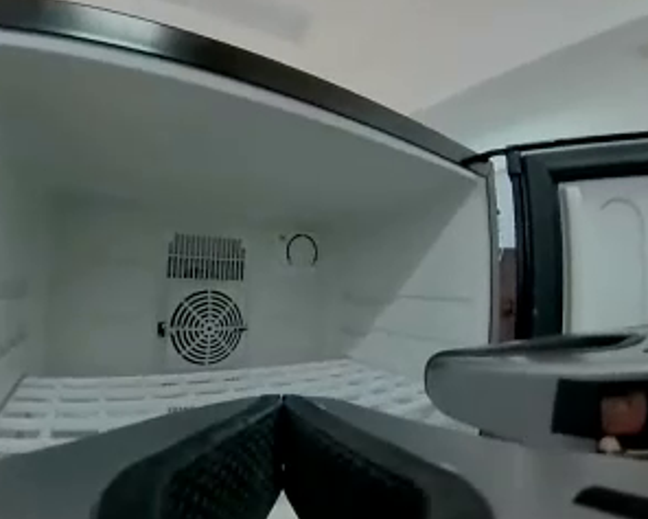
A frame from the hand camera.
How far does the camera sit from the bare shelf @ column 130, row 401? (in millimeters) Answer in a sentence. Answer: Relative to the camera, the bare shelf @ column 130, row 401 sits at a depth of 211 millimetres.
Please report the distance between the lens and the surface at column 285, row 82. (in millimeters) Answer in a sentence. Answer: The surface at column 285, row 82 appears at a camera distance of 171 millimetres.
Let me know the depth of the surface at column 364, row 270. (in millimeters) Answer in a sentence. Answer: From the viewpoint of this photo, the surface at column 364, row 270 is 405 millimetres away.
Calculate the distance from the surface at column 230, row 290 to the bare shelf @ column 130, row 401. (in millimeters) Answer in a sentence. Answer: Between the surface at column 230, row 290 and the bare shelf @ column 130, row 401, the distance is 170 millimetres.
